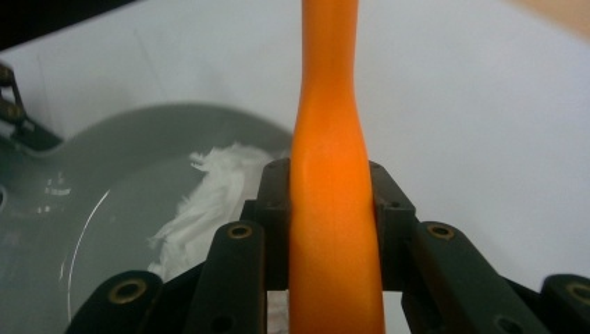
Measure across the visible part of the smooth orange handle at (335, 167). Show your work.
Physical size ~ 2.3 cm
Opposite edges: (291, 167), (368, 167)
Size in the image = 368 - 291 = 77 px
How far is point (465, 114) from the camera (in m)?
0.211
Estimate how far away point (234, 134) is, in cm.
21.2
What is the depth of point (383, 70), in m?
0.239
